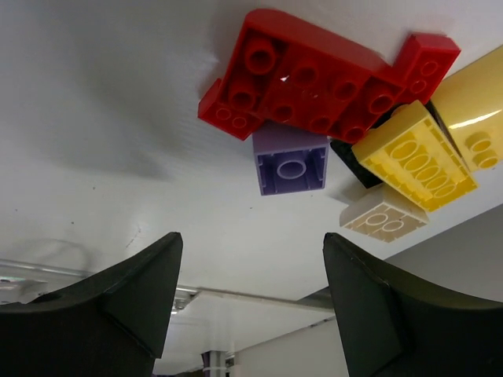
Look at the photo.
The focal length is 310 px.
(1) If the cream brick at (384,216) were turned to face toward the pale purple brick at (290,164), which way would it face in the image, right or left?
Solution: left
(2) Coming at the cream brick at (384,216) from the side nearest the gripper: is that from the left or right in the image?
Solution: left
(3) Is pulling the yellow brick at (416,153) to the right in the photo a way to move it away from the pale purple brick at (290,164)?
Solution: yes
